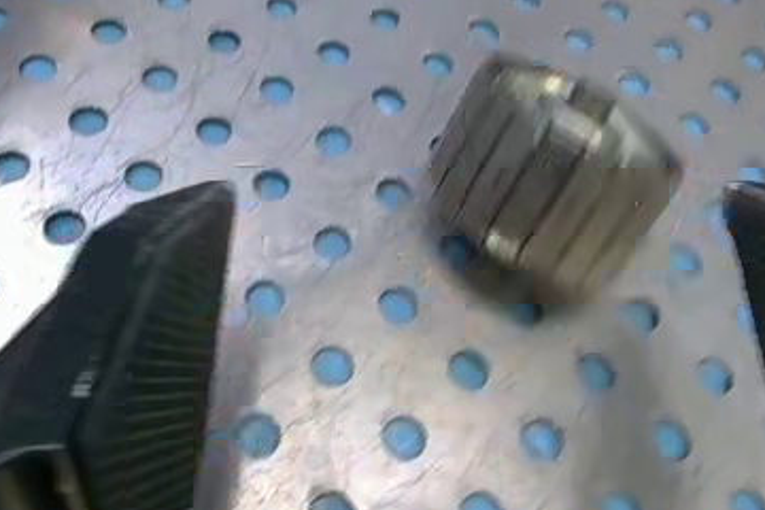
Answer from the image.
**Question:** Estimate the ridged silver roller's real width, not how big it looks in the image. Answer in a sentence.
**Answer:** I'd say 35 mm.

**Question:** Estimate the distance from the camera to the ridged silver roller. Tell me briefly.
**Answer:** Maybe 121 mm.

